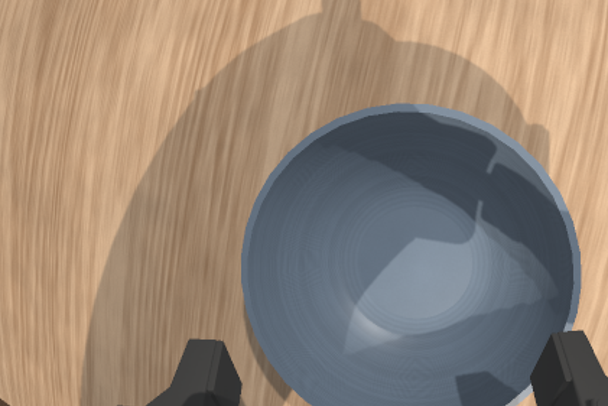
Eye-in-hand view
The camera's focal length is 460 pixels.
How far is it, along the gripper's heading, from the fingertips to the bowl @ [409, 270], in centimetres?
7.3

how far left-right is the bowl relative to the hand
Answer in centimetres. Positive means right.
1.4

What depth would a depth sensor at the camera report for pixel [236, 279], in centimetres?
22.9

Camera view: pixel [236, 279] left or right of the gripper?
left

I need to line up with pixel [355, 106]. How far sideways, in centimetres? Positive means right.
-0.9

